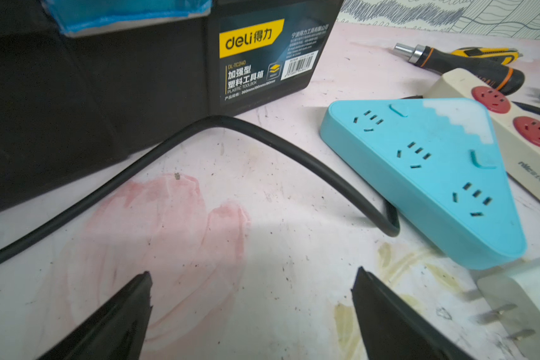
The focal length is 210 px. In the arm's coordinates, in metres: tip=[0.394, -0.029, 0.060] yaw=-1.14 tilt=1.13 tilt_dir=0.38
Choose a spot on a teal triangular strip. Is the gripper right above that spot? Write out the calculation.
Teal triangular strip: at (421, 164)
Where the gripper would land: (246, 301)
Offset right in the image ≈ 0.125 m
Offset up in the image ≈ 0.077 m
Image right, in the arm's axes = (cos(yaw), sin(yaw)) = (cos(-1.14), sin(-1.14)) = (0.418, -0.909)
Image up, in the arm's axes = (-sin(yaw), cos(yaw)) = (0.909, 0.418)
Move = offset right × image right + offset up × image up = 0.125 × (0.418, -0.909) + 0.077 × (0.909, 0.418) = (0.122, -0.081) m
New position = tip + move = (0.394, -0.029) + (0.122, -0.081) = (0.516, -0.110) m
Distance to move = √(0.122² + (-0.081)²) = 0.146 m
Lined up (within 0.02 m)? 0.146 ≥ 0.02, so no
